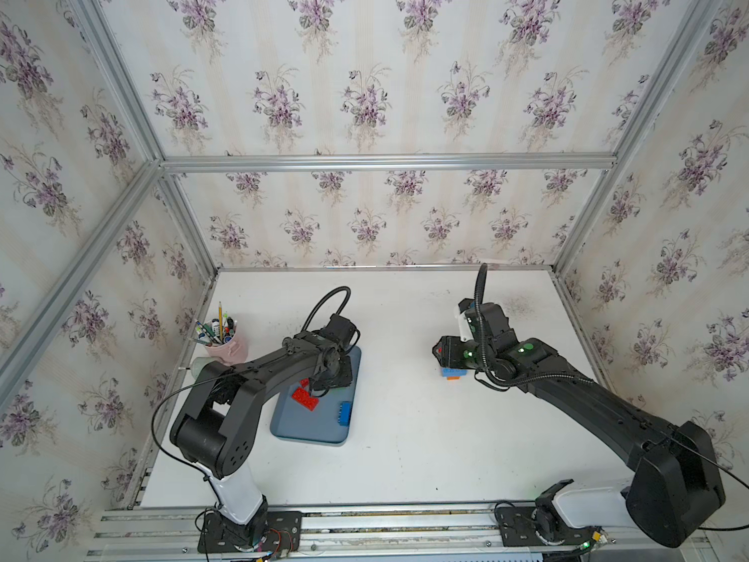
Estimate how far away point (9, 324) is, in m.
0.587
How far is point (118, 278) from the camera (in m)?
0.851
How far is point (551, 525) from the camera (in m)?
0.655
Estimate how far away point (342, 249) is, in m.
1.227
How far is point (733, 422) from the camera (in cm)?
69.9
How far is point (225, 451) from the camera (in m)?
0.464
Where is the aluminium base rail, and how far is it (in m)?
(440, 549), 0.734 m
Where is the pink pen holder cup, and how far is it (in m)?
(224, 350), 0.927 m
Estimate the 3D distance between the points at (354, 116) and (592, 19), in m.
0.544
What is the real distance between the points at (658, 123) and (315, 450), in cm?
112.3
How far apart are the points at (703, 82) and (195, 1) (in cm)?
104.2
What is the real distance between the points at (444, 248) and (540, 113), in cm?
47.6
